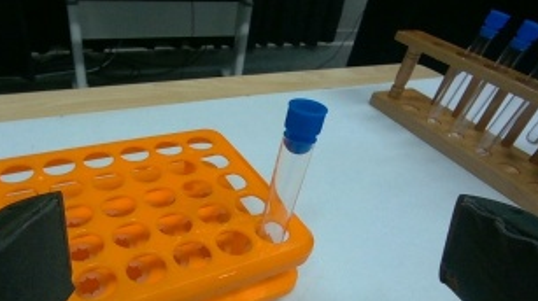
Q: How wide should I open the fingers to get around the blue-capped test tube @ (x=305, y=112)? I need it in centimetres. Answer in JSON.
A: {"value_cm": 1.3}
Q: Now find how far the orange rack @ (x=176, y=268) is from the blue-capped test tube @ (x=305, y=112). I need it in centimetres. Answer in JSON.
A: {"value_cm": 8.8}
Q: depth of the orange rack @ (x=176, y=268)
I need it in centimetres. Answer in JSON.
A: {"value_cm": 17.1}
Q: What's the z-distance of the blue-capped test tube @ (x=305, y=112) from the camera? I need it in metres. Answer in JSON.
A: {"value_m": 0.153}
